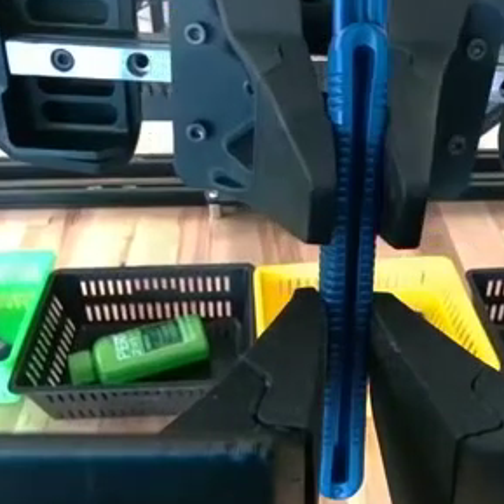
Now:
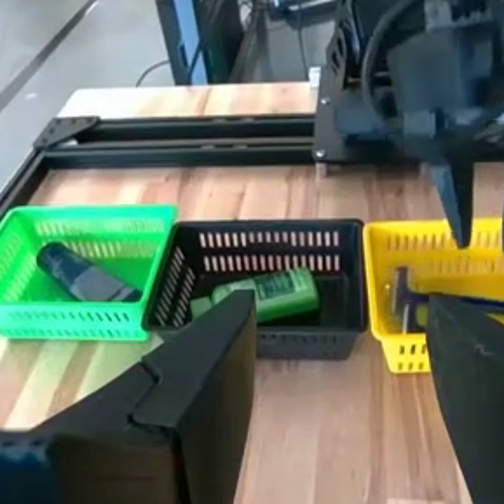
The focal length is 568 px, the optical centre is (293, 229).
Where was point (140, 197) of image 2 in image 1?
[20, 241]
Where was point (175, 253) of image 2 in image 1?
[52, 303]
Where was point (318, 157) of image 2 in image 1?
[211, 198]
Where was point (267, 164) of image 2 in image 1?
[159, 205]
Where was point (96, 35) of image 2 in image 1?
out of view
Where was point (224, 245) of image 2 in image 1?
[107, 293]
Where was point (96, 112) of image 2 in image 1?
out of view
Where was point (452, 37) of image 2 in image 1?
hidden
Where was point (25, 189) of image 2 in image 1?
out of view
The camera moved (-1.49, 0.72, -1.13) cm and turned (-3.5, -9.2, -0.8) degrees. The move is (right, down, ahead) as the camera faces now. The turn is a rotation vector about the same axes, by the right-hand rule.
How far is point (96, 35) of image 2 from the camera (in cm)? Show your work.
Same point in image 1: out of view, so can't triangulate
Depth ~ 315.4 cm
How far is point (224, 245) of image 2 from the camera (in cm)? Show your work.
Same point in image 1: (107, 293)
Lens distortion: small
Without the rotation = (107, 293) rotated by (3.5, 9.2, 0.8) degrees = (204, 254)
Shift in x = 204 - 224 = -20 px
Pixels from centre = 204 - 293 = -89 px
Depth = (focal length * move right - pixels from centre * move ahead) / shift = (568 * (-1.49) - (-89) * (-1.13)) / (-20) = (-846.32 - 100.57) / (-20) = -946.89 / (-20) = 47.3 cm
